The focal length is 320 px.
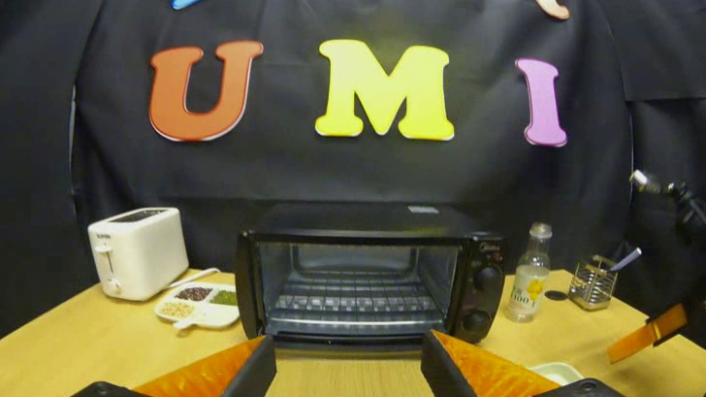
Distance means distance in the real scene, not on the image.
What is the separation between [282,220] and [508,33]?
81.5cm

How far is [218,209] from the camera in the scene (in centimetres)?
65.9

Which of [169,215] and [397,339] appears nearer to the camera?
[397,339]

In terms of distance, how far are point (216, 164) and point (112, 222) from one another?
28.2 centimetres

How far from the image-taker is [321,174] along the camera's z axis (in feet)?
2.192

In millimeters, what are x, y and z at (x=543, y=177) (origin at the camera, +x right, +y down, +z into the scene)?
(493, -66, 694)

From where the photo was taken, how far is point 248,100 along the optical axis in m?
0.654

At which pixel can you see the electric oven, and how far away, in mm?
(368, 283), 502 mm

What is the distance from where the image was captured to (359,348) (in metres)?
0.351

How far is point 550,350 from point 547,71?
765 millimetres

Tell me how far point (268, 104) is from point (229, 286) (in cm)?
45.0

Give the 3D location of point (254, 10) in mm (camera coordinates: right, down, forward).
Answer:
(-258, -565, 647)

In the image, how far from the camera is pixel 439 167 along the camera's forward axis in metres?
0.681

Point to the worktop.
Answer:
(75, 347)

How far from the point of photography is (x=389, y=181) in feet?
2.220

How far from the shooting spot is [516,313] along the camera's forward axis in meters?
0.409

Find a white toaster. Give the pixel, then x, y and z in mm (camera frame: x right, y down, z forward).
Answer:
(137, 252), at (-362, 100, 422)

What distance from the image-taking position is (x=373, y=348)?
0.352 meters

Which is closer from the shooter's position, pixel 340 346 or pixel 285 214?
pixel 340 346

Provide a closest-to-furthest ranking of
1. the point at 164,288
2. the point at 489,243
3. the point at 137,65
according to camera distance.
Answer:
the point at 489,243 < the point at 164,288 < the point at 137,65
